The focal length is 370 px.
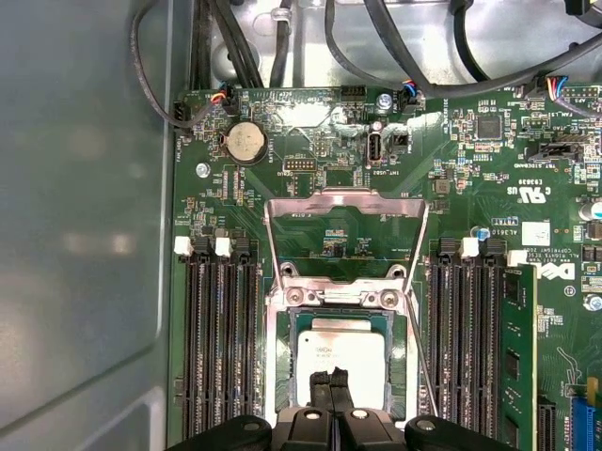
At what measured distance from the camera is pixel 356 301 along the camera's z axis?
0.594 ft

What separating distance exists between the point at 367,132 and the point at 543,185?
90 mm

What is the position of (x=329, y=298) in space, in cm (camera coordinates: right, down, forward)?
(1.5, 3.3, 18.3)

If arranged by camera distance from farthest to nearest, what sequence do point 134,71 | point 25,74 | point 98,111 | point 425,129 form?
point 425,129 > point 134,71 > point 98,111 > point 25,74

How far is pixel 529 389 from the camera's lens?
151 mm

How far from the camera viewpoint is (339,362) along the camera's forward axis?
17.7cm

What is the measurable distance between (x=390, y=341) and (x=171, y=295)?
4.50 inches

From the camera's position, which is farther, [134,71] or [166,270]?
[166,270]

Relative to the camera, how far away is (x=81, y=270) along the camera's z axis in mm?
133

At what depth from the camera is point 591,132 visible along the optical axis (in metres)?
0.179

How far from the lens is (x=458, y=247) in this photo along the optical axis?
17.8 cm

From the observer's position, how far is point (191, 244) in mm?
184

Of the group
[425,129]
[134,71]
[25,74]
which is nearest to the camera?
[25,74]

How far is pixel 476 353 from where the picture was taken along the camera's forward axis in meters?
0.179

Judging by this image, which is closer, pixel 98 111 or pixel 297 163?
pixel 98 111

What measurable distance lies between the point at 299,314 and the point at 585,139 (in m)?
0.163

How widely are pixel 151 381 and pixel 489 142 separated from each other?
0.674 feet

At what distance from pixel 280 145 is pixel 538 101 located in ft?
0.426

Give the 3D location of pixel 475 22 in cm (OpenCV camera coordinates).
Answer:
(9.5, -11.3, 19.9)

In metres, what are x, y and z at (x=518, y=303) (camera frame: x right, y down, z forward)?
(0.095, 0.031, 0.160)

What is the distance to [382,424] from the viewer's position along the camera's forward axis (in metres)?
0.103

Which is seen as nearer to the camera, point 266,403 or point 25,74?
point 25,74

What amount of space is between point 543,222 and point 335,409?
138 millimetres
